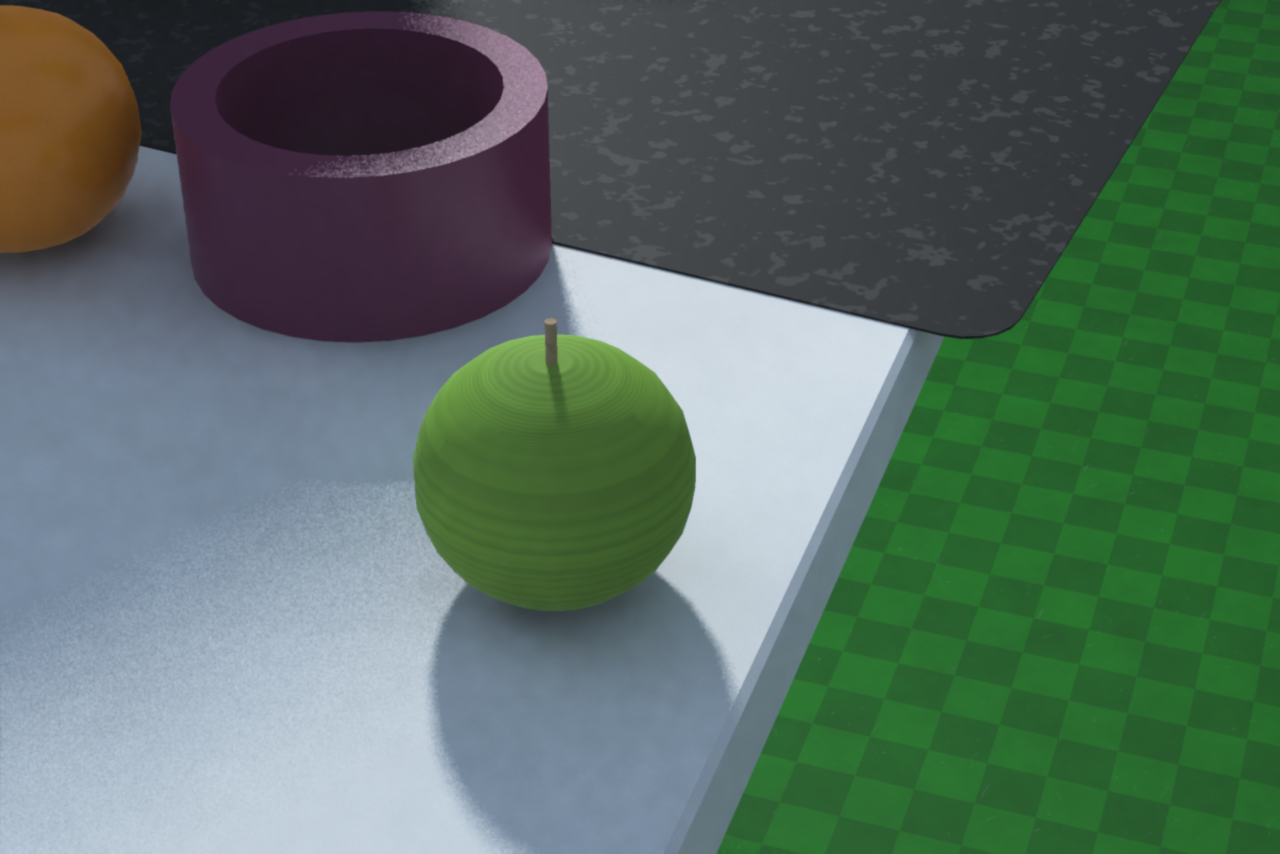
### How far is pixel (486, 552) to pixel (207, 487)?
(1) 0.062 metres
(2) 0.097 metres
2

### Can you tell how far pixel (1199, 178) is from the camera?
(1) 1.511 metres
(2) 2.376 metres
2

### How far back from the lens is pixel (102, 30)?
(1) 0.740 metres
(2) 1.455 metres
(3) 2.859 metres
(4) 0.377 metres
1

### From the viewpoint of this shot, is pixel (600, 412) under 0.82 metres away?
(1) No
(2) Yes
2

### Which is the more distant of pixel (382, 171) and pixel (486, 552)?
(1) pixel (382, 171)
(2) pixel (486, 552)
1

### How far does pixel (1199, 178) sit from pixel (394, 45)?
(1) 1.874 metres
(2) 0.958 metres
1

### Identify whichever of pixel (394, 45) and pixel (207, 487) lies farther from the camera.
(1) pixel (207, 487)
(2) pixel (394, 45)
2

